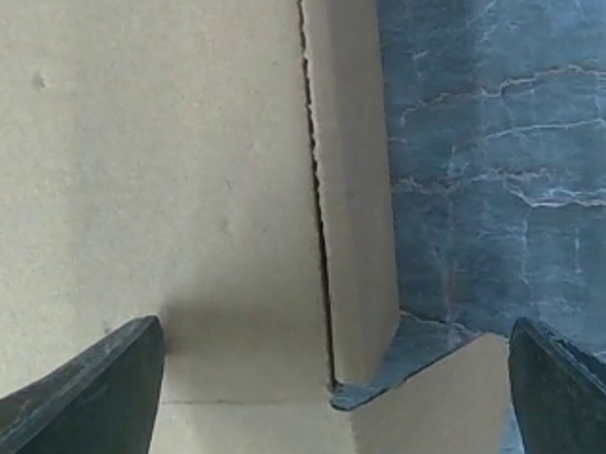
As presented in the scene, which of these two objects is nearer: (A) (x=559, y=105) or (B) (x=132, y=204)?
(B) (x=132, y=204)

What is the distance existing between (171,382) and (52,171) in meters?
0.050

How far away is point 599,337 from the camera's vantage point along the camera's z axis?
0.190 meters

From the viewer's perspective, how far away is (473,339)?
0.651ft

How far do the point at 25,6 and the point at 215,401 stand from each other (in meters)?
0.090

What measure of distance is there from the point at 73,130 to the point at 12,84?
1.7 centimetres

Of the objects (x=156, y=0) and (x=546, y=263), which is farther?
(x=546, y=263)

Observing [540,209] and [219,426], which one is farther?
[540,209]

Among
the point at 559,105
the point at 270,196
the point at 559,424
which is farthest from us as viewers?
the point at 559,105

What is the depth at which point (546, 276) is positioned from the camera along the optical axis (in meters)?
0.192

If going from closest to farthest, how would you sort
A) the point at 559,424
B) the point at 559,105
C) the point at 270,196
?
the point at 559,424 < the point at 270,196 < the point at 559,105

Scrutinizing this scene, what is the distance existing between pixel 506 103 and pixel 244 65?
0.256 ft

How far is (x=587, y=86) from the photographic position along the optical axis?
0.600 feet

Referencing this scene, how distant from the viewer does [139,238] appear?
0.499ft

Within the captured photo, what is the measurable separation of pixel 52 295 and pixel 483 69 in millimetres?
117

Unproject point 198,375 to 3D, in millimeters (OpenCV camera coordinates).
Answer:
(-21, 30, 152)

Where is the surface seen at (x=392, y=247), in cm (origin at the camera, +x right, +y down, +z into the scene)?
(2.3, 0.5, 19.3)

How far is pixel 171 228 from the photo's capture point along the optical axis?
15.0 cm

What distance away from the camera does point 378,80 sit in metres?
0.188

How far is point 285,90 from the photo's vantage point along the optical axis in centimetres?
14.2

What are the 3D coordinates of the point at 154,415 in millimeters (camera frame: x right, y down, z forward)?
(-29, 36, 145)

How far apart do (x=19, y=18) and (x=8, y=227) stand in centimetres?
4.4

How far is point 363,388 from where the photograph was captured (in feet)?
0.493
